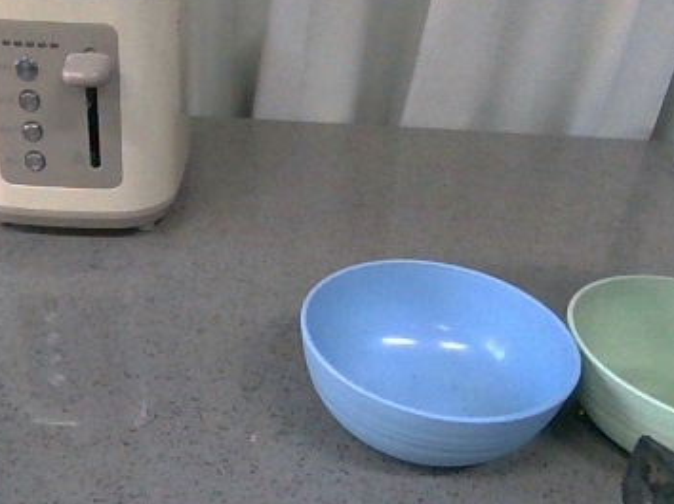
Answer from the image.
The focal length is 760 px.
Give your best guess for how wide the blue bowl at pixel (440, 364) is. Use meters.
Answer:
0.127
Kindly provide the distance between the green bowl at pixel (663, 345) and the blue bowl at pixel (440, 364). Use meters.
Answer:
0.130
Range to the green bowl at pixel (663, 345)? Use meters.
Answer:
0.423
